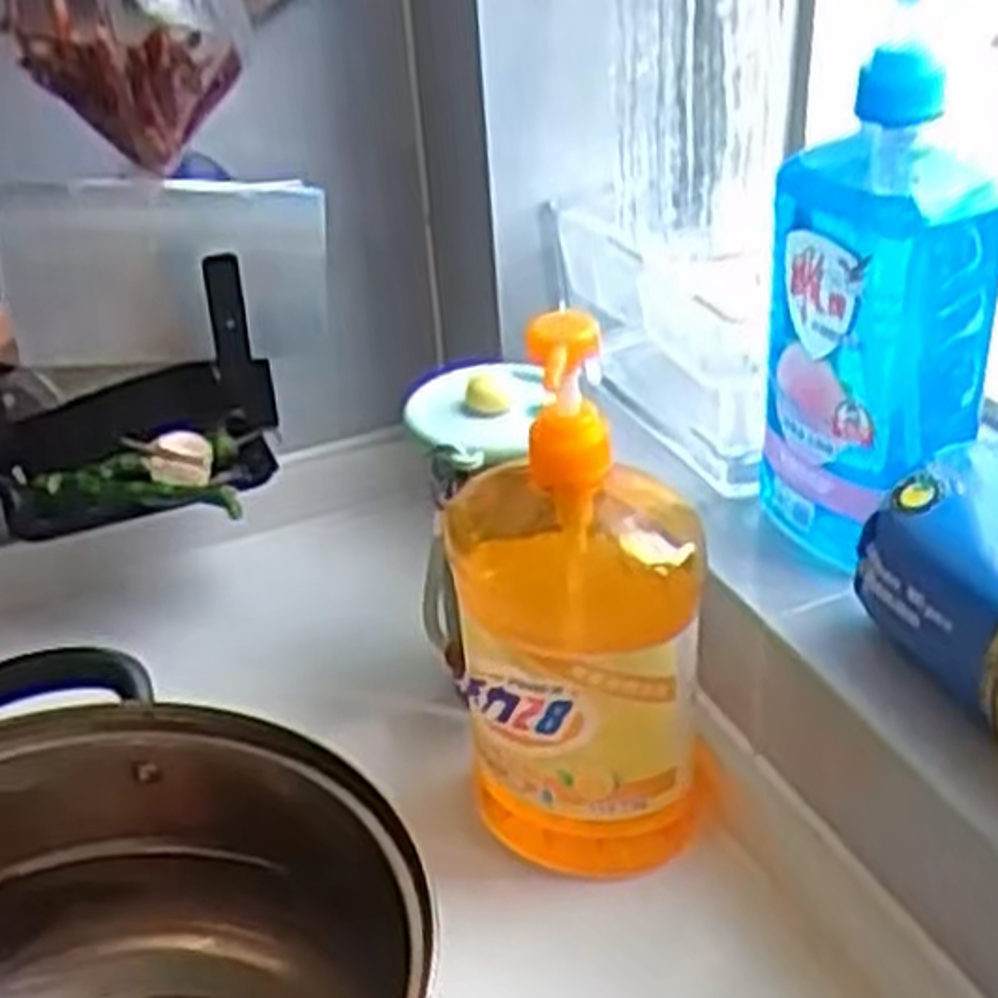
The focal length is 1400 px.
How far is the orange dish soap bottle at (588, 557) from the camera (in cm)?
64.3
